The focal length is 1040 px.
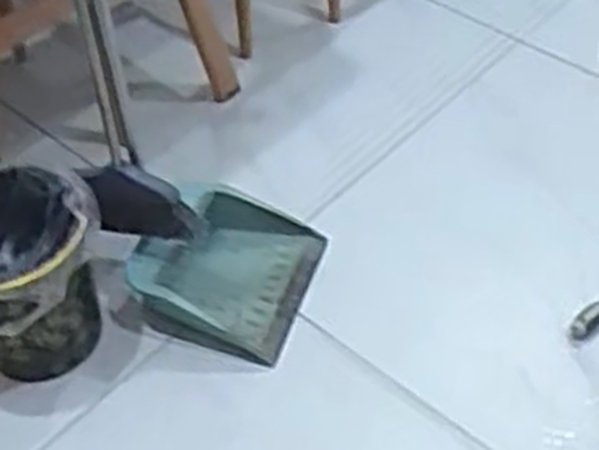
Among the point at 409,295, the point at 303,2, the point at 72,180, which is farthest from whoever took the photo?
the point at 303,2

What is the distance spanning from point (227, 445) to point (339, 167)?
24.83 inches

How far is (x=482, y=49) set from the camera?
81.14 inches

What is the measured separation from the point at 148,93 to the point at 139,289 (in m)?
0.479

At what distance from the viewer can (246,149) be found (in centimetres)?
196.7

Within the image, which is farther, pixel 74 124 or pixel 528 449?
pixel 74 124

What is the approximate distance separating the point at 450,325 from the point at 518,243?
0.207 metres

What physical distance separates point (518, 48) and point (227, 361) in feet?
2.927

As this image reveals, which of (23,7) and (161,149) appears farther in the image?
(23,7)

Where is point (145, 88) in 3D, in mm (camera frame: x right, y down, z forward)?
(-290, -256, 1945)

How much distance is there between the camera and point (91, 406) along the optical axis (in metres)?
1.599

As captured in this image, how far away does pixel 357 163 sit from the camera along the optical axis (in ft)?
6.507

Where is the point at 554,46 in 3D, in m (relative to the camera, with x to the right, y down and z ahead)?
(0.503, -0.352, 2.028)

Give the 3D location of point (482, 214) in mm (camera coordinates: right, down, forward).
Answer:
(341, -21, 1946)

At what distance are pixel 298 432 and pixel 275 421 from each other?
3.8 centimetres

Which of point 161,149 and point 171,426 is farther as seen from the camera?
point 161,149

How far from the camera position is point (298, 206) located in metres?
1.948

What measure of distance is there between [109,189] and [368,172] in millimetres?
615

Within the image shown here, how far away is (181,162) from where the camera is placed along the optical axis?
1946 millimetres

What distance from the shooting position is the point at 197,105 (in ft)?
6.430

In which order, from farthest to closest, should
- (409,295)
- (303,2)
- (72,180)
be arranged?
(303,2), (409,295), (72,180)

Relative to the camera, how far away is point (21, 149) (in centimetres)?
186.7

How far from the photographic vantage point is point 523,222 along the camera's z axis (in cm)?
192.0
